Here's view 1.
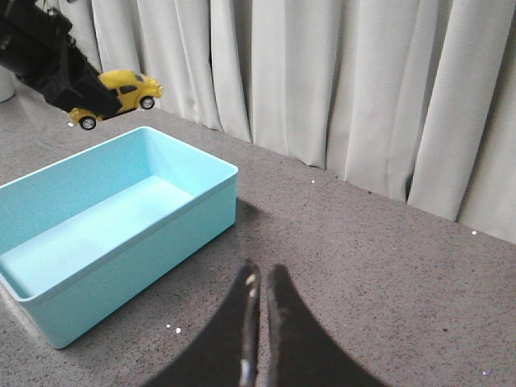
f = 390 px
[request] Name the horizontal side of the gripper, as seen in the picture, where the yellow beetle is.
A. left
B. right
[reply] A
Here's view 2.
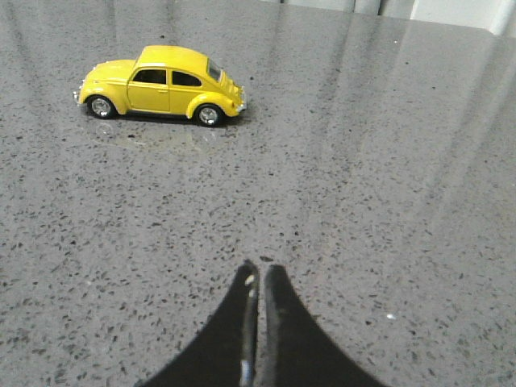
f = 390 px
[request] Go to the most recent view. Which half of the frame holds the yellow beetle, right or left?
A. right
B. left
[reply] B
